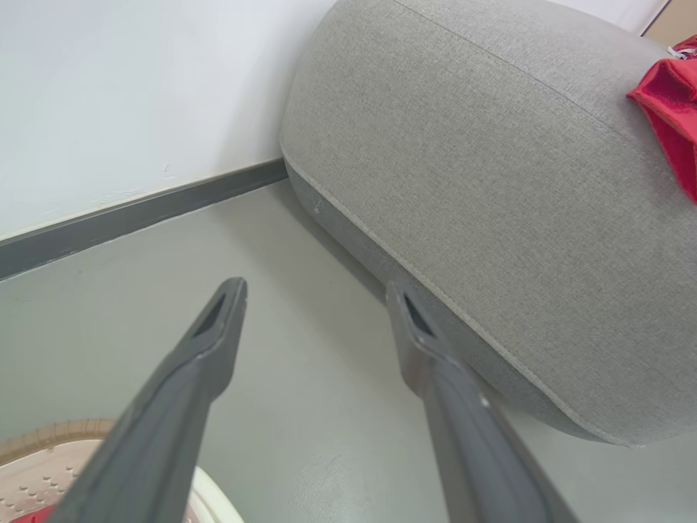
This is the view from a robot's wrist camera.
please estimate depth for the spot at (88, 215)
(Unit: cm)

roughly 38.4 centimetres

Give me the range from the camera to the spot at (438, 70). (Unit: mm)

roughly 333 millimetres

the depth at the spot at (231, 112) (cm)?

roughly 45.2 centimetres

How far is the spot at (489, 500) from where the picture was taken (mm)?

roughly 71 millimetres

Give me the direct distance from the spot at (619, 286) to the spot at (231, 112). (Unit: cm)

roughly 45.6 centimetres

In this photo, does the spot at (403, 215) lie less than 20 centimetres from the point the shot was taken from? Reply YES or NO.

NO

